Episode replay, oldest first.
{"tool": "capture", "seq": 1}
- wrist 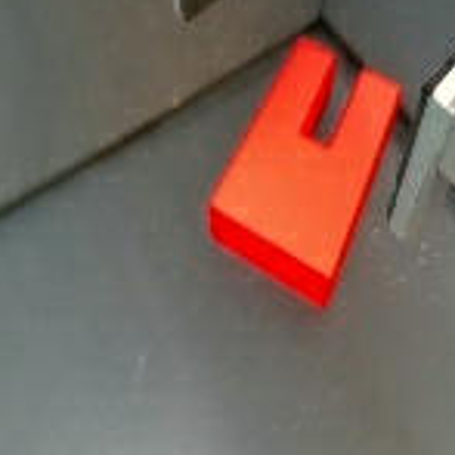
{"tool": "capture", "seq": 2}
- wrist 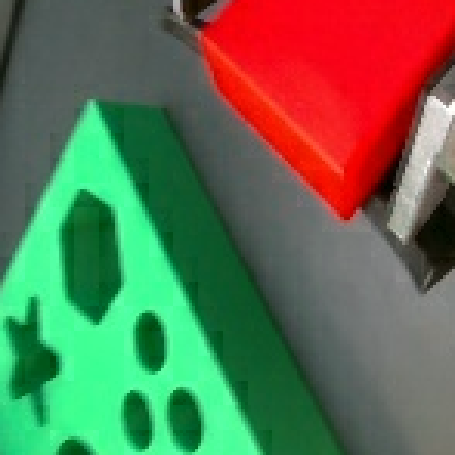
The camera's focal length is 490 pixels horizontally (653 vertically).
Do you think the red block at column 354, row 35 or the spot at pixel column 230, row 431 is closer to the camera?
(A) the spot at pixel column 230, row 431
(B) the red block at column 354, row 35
(B)
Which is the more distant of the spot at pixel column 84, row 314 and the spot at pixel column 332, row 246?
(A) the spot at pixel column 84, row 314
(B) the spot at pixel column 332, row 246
(A)
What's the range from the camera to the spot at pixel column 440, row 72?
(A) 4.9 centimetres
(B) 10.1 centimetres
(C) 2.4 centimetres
(B)
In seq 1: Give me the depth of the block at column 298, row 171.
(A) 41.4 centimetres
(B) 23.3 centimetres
(B)
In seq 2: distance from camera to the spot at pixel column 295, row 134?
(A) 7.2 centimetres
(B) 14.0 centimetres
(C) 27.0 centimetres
(B)
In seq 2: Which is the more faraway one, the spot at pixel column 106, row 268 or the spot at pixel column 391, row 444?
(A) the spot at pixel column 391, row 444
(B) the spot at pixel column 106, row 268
(B)
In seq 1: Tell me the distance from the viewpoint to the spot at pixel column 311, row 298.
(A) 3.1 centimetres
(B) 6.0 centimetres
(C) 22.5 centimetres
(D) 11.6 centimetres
(C)
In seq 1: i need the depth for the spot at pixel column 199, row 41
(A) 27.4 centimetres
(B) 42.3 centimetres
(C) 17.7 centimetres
(A)
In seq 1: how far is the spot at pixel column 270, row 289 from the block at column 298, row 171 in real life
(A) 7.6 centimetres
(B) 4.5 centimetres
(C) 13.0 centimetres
(B)
